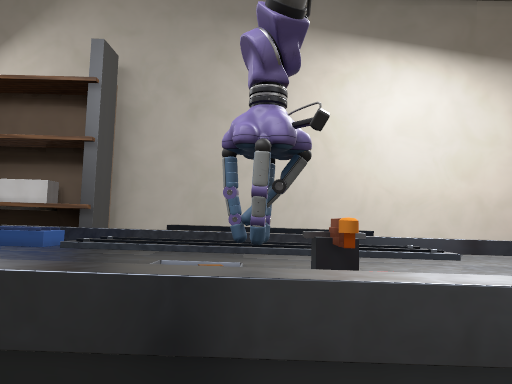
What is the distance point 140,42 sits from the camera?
3389mm

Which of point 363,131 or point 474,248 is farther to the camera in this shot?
point 363,131

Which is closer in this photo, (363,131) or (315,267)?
(315,267)

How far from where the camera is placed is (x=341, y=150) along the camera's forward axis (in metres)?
3.29

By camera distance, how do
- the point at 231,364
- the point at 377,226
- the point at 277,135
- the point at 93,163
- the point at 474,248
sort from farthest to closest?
the point at 377,226 > the point at 93,163 > the point at 474,248 > the point at 277,135 > the point at 231,364

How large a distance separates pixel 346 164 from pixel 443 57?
127.6cm

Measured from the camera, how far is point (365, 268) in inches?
48.26

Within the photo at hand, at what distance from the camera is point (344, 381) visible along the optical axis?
42.4 centimetres

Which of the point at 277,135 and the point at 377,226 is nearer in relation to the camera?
the point at 277,135

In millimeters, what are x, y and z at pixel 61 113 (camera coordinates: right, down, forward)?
(-1614, -651, 3182)

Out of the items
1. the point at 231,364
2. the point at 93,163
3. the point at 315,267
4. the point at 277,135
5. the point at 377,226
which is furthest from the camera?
the point at 377,226

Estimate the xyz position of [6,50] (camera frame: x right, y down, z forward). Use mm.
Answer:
(-2211, -1254, 3398)

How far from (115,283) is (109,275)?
0.033ft

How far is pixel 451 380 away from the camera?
423mm

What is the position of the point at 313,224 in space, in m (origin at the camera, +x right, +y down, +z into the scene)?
(0.486, 0.275, 3.243)

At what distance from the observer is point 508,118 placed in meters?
3.30

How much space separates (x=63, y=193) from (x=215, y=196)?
48.56 inches

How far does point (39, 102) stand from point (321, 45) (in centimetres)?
244.5

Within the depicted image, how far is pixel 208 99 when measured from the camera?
334.1 cm

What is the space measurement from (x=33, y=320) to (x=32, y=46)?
12.357ft

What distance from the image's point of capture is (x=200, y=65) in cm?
336.6

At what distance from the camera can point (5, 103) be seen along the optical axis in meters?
3.19

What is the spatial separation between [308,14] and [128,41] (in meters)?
3.25
